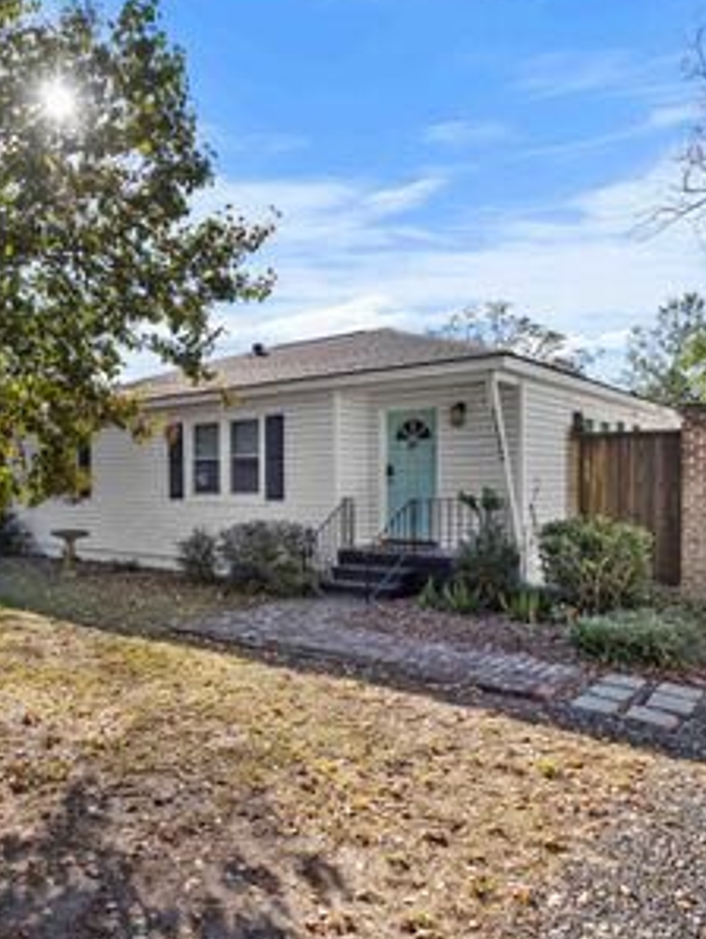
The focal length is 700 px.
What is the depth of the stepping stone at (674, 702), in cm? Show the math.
Opposite edges: (648, 697), (694, 708)
Actual span ≈ 36.3 cm
Apparent span = √((694 - 648)² + (708 - 697)²) = 47 px
Depth = focal length · actual span / apparent span = 700 · 36.3 / 47 = 540.6 cm
